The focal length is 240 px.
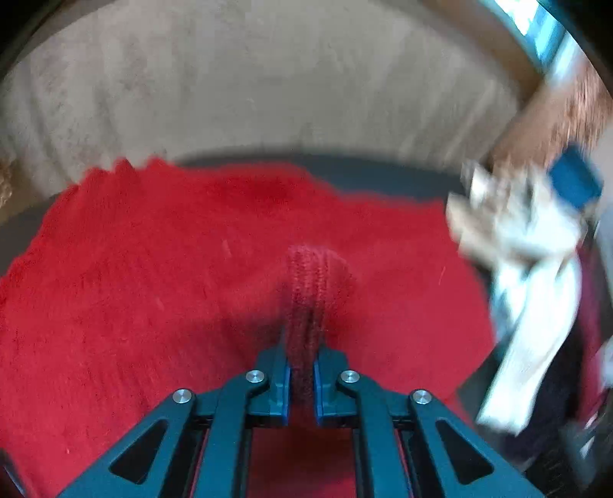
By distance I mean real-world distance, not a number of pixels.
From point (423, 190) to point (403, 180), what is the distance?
3.6cm

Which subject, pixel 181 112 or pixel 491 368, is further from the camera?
pixel 181 112

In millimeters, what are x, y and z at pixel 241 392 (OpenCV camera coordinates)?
(-20, 42, 69)

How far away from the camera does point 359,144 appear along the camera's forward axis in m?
0.516

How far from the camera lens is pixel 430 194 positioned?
318 millimetres

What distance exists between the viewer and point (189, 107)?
357 millimetres

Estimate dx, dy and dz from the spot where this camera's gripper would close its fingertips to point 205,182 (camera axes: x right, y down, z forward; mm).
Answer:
(-103, -123, 93)

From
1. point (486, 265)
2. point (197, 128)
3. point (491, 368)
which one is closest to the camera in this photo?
point (491, 368)

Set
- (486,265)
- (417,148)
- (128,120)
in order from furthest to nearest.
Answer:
(417,148)
(128,120)
(486,265)

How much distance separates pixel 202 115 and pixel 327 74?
26.7 centimetres

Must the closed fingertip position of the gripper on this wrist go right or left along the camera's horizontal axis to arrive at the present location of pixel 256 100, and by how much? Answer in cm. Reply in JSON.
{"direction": "left", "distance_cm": 9.5}

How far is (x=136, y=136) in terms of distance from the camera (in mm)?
345

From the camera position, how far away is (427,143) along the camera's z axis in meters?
0.541

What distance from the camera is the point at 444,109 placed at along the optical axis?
0.432 metres

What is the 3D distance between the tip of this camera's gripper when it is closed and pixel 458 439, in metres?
0.099

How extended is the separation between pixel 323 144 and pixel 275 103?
0.499 feet

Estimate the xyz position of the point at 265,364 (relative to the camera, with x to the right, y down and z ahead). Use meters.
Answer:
(-0.015, 0.040, 0.090)

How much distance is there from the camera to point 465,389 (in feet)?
0.501

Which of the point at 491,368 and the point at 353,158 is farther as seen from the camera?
the point at 353,158

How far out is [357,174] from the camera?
302 millimetres

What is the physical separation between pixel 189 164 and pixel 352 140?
1.305ft

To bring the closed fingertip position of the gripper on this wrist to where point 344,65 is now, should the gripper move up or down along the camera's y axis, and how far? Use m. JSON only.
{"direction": "up", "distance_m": 0.413}

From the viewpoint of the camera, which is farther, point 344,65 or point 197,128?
point 197,128

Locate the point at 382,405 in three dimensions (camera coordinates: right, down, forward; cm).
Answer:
(2.5, 4.4, 6.2)

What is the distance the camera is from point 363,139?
1.653 ft

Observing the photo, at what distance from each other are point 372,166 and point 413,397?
33.0 centimetres

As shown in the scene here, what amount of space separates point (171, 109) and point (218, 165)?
0.259m
